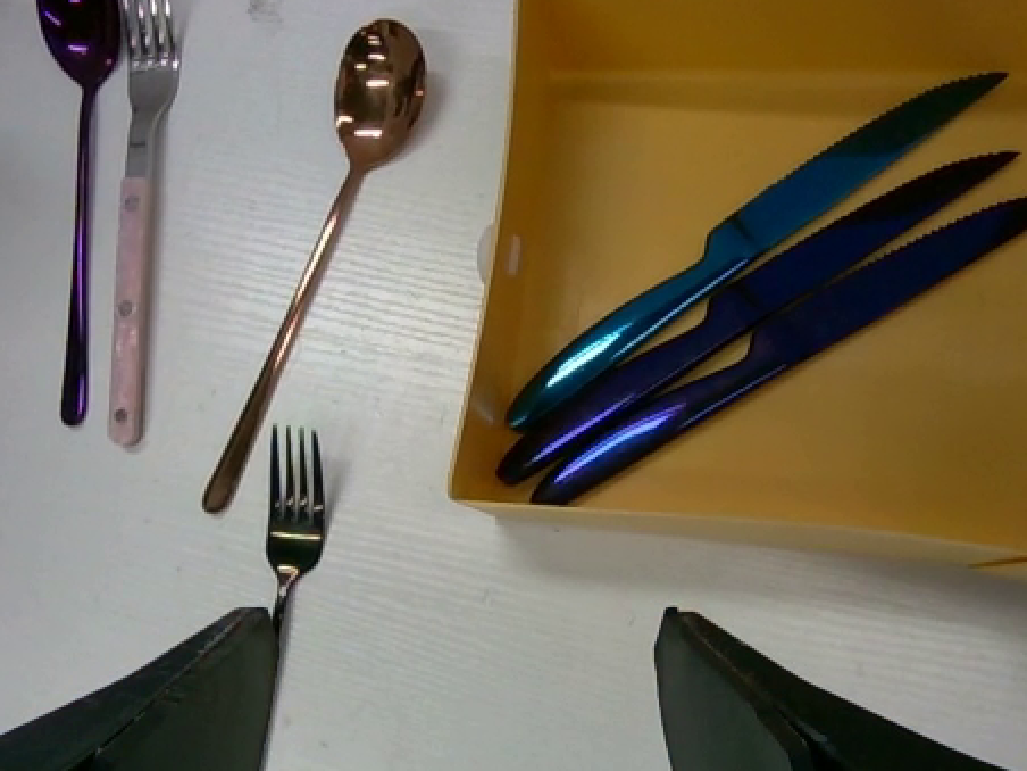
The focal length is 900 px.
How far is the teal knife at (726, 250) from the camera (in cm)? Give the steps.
Real size ≈ 20.2 cm
Edges: (510, 407), (965, 78)
Size in the image = √((965 − 510)² + (407 − 78)²) = 561 px
Distance = focal length × real size ÷ size in the image = 900 × 20.2 ÷ 561 = 32.4 cm
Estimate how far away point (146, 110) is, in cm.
39.2
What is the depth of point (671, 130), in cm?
34.5
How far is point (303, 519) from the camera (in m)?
0.355
